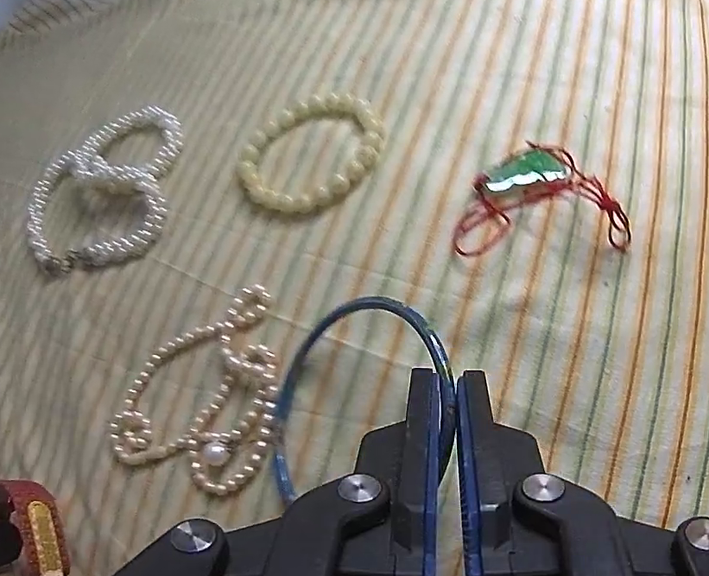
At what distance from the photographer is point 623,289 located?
15.3 centimetres

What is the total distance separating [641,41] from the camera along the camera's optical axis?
0.19 m

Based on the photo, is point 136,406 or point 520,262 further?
point 136,406

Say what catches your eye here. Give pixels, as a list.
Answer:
- pearl necklace (199, 404)

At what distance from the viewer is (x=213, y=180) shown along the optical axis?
8.84 inches

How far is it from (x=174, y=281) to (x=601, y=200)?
162 mm

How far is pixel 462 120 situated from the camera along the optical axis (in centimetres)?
19.8

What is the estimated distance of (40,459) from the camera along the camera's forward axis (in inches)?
7.82

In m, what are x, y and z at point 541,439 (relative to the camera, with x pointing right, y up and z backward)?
(0.053, -0.046, -0.145)

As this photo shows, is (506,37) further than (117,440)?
Yes

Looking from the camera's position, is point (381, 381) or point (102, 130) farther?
point (102, 130)

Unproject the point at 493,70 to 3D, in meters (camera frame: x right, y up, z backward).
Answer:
(0.056, 0.091, -0.203)

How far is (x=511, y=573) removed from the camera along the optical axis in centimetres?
6.1

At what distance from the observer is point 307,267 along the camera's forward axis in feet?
0.63

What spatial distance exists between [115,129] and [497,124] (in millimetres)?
195

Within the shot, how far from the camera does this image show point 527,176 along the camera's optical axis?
6.94 inches

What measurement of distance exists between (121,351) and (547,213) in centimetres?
17.3

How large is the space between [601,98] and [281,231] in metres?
0.14
